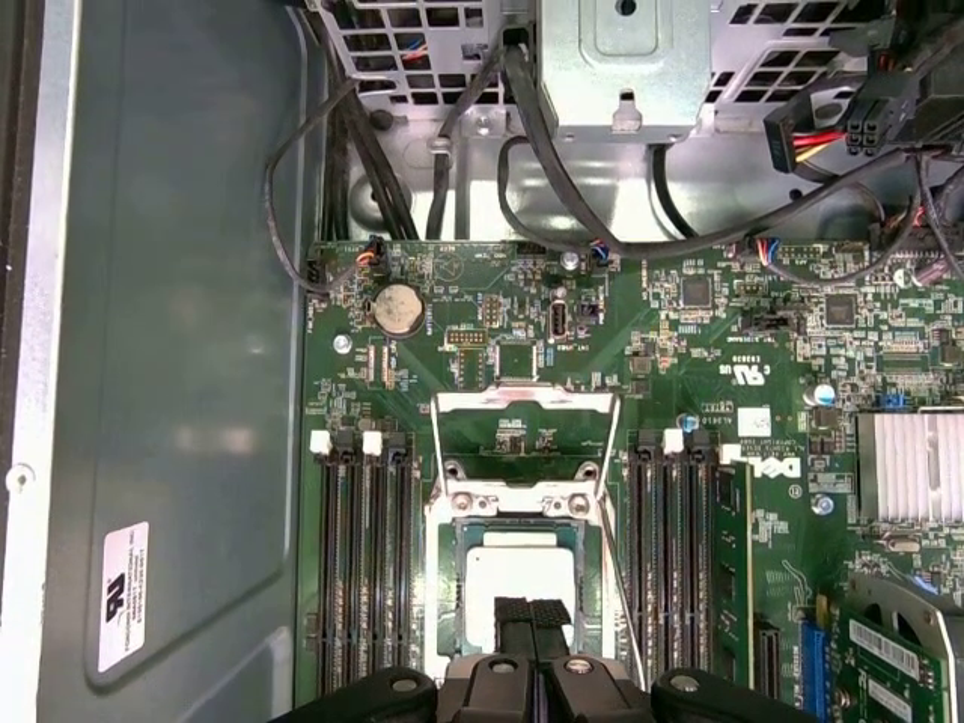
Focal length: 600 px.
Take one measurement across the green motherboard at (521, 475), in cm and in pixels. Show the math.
Real size ≈ 22.6 cm
Edges: (300, 469), (858, 485)
Size in the image = √((858 − 300)² + (485 − 469)²) = 558 px
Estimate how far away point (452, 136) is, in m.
0.269
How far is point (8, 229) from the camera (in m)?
0.103
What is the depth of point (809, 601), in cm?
23.4
